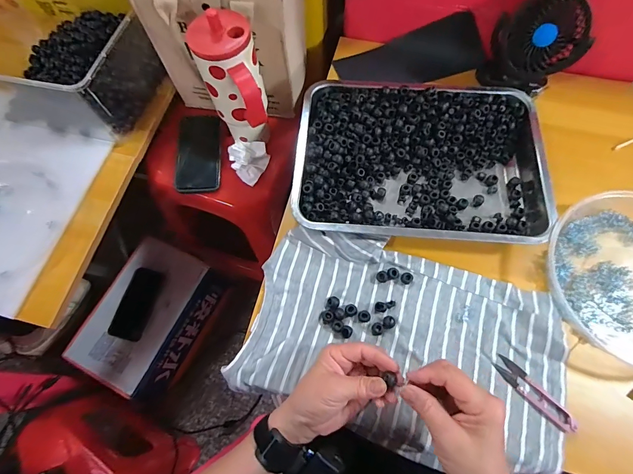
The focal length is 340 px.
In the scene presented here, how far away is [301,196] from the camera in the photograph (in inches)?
18.41

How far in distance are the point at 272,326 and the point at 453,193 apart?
321 millimetres

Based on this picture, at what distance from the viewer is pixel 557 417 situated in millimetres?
388

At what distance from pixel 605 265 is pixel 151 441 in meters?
0.990

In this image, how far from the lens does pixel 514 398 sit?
0.398 metres

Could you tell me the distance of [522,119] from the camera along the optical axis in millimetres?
508

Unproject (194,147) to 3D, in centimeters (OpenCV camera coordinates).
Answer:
(-25.8, -19.0, 71.9)

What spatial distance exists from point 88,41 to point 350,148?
52.3cm

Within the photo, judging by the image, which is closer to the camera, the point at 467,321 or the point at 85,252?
the point at 467,321

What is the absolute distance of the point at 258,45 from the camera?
20.90 inches

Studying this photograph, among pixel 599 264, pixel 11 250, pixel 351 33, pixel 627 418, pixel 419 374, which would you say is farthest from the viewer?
pixel 351 33

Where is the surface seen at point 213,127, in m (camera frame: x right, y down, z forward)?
(-0.226, -0.241, 0.745)

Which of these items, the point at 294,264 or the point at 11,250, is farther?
the point at 11,250

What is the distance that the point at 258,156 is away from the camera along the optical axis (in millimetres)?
605

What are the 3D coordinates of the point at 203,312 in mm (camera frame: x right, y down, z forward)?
(-292, 196, 877)

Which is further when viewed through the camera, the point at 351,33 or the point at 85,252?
the point at 351,33

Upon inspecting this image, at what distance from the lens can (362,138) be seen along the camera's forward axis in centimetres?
49.3

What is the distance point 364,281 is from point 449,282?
11.1cm

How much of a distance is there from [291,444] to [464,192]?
15.83 inches

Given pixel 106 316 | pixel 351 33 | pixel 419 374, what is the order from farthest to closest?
pixel 106 316 → pixel 351 33 → pixel 419 374

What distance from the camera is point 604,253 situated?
451mm

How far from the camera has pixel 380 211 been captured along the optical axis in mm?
485

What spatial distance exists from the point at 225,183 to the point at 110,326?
46.4 centimetres
